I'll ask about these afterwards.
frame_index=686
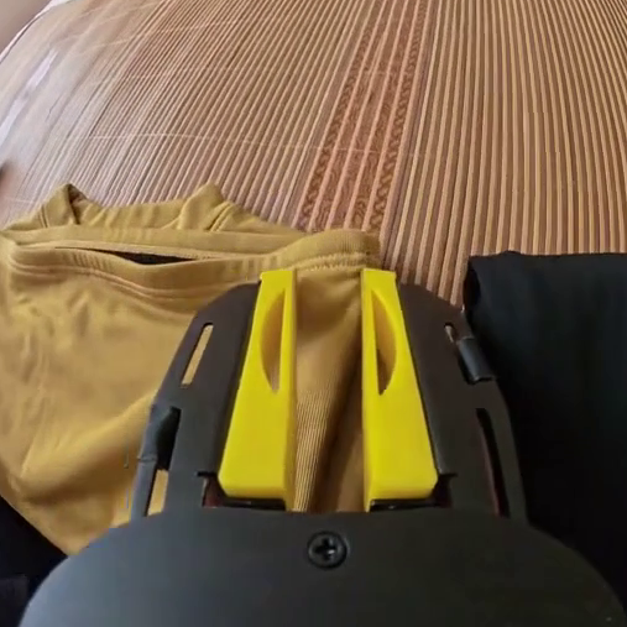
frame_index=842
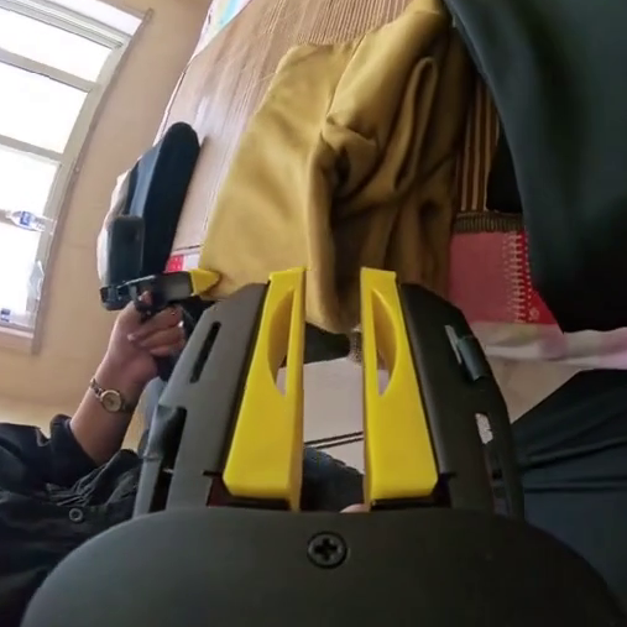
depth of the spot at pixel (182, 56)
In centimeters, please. Close to 167.5 cm.
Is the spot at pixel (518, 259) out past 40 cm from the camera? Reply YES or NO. NO
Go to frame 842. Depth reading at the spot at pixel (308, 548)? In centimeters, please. Close to 4.8 cm.
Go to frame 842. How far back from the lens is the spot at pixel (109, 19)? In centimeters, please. That's 147.0 cm.
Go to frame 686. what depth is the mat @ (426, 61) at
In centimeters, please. That's 27.9 cm.
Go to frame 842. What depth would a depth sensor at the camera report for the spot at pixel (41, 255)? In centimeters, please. The camera is 160.0 cm from the spot at pixel (41, 255).
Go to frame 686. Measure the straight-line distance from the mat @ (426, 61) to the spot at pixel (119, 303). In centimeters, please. I get 36.9 cm.
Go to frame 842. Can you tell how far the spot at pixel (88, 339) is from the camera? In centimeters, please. About 176.2 cm.
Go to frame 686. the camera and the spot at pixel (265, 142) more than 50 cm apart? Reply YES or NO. NO
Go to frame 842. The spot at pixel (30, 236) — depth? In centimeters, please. About 155.9 cm from the camera.
